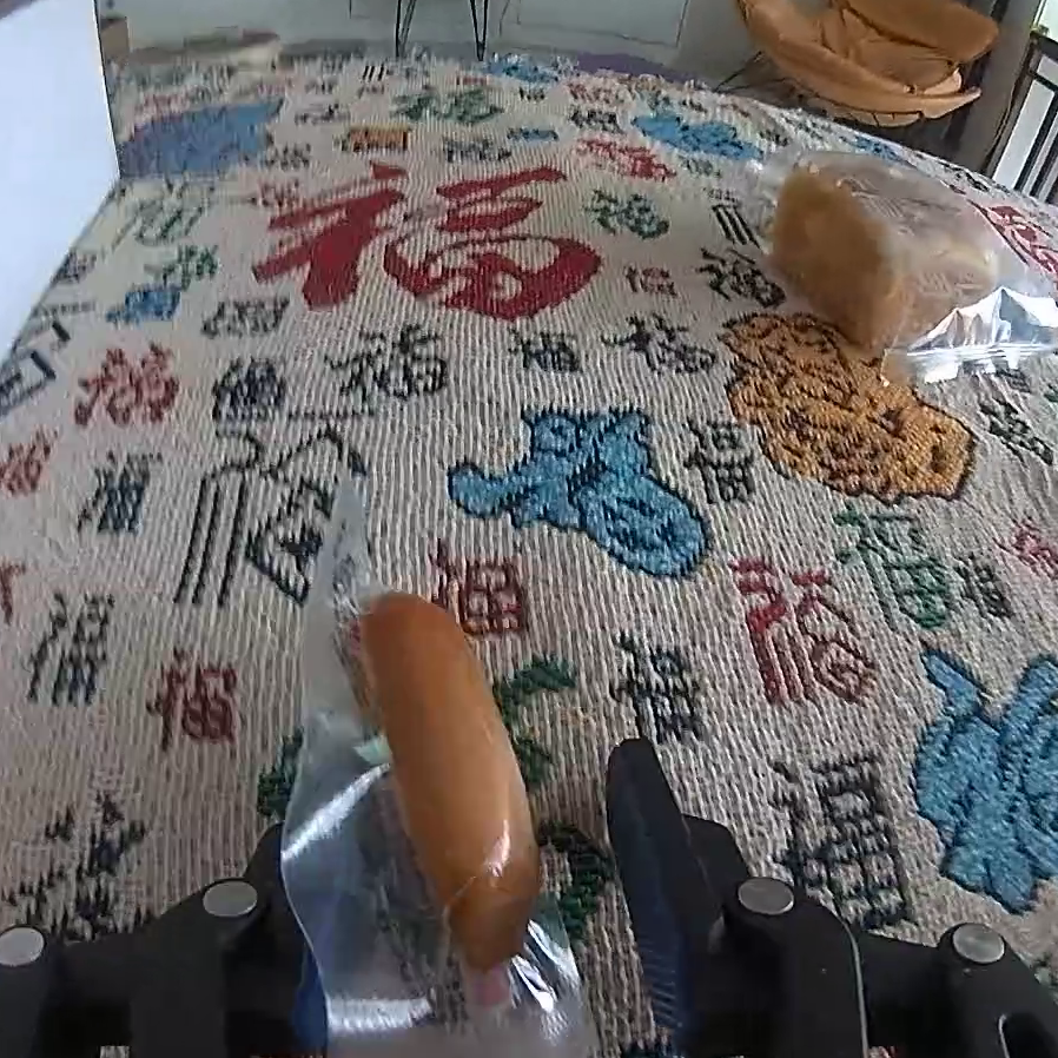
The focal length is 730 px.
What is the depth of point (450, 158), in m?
0.289
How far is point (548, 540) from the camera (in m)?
0.167
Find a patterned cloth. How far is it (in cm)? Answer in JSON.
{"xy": [601, 423], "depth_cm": 19.3}
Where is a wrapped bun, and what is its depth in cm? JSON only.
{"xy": [441, 767], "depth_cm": 10.0}
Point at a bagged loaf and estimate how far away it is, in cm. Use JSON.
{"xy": [872, 248], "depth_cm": 19.6}
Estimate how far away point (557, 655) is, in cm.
15.0
